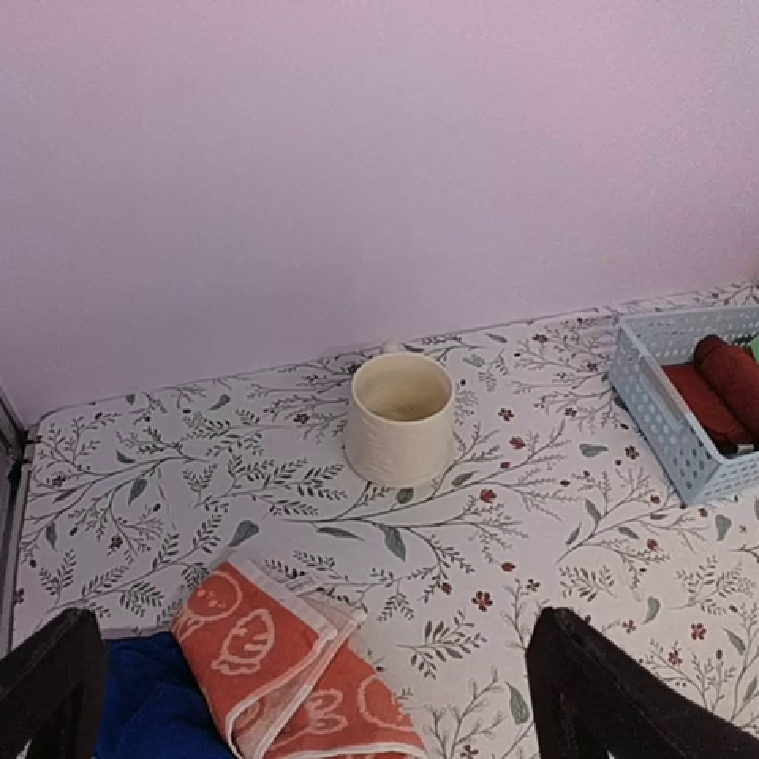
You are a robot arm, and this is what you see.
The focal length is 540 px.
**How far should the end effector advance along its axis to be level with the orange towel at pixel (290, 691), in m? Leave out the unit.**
0.127

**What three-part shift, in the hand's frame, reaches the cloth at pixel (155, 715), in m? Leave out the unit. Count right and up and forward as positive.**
-0.098, -0.222, 0.096

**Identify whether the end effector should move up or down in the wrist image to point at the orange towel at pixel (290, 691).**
down

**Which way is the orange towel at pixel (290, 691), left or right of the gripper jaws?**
left

